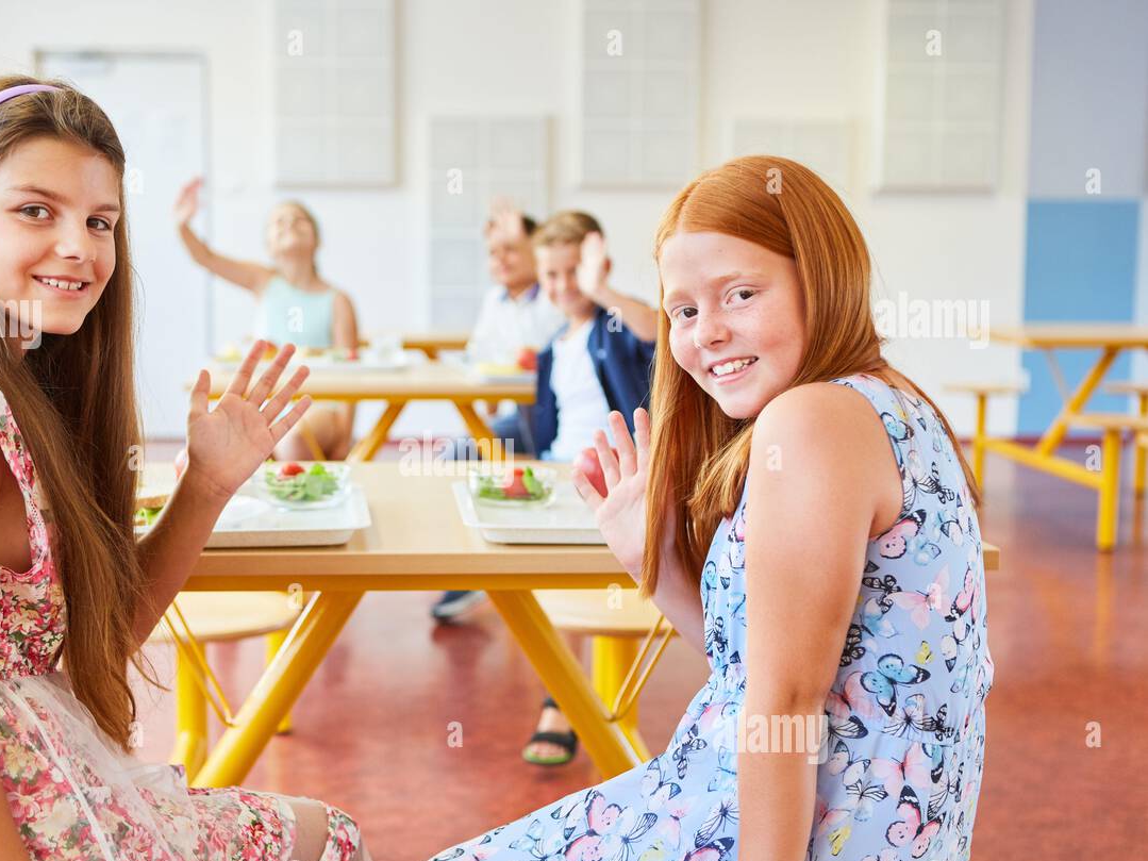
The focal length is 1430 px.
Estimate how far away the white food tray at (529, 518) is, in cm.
199.1
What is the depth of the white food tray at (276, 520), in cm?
191.2
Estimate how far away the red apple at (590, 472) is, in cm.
172.1
